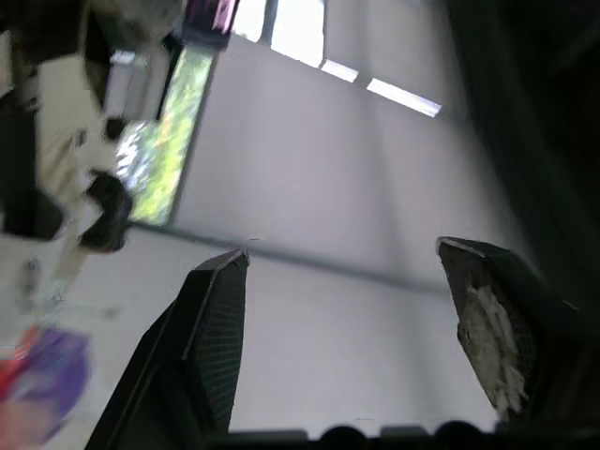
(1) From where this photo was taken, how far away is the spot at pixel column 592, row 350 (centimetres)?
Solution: 6.0cm.
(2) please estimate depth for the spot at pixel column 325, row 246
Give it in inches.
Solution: 49.7in.
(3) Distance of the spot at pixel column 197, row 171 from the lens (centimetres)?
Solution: 124.7cm.
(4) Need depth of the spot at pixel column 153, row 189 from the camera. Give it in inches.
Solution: 45.9in.
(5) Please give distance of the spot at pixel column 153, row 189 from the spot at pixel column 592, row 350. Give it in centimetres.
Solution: 123.0cm.
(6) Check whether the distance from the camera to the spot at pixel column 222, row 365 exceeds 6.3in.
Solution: No.
